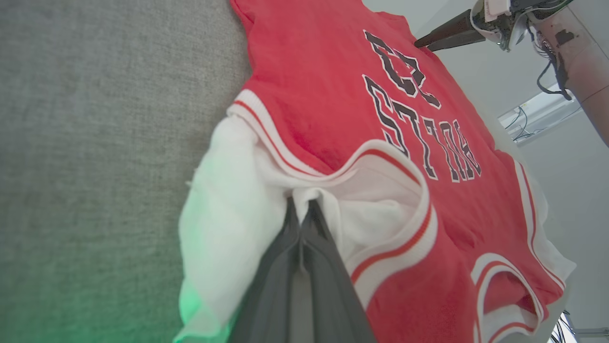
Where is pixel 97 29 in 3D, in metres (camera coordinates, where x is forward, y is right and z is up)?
(0.084, -0.077, 0.051)

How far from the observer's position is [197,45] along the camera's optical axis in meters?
0.104

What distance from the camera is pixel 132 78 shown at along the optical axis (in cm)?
8.4

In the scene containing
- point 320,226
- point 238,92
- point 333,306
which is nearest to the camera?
point 333,306

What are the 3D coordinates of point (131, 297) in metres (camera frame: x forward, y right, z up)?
(0.064, -0.048, -0.037)

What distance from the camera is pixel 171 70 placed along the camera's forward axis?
9.3 cm

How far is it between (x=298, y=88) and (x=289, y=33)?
0.129 feet

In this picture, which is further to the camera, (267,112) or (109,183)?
(267,112)

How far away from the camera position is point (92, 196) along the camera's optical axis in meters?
0.066

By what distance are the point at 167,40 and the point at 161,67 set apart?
0.62 inches

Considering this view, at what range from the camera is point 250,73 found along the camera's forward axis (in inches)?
4.47

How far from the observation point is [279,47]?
12.0cm

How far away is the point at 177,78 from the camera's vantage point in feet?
0.304

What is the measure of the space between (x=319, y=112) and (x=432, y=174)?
0.101 metres

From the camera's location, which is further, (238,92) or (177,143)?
(238,92)

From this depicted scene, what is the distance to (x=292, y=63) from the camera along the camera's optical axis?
0.120 m

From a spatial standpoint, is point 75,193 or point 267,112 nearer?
point 75,193

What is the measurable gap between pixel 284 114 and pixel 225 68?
1.39 inches

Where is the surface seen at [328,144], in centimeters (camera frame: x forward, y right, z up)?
(10.9, 1.2, 0.9)

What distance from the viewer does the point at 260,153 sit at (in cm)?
9.1

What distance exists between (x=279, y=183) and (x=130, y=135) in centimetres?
5.3

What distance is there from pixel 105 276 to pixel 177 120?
0.054m

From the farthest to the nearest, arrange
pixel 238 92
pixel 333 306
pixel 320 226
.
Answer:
pixel 238 92 → pixel 320 226 → pixel 333 306
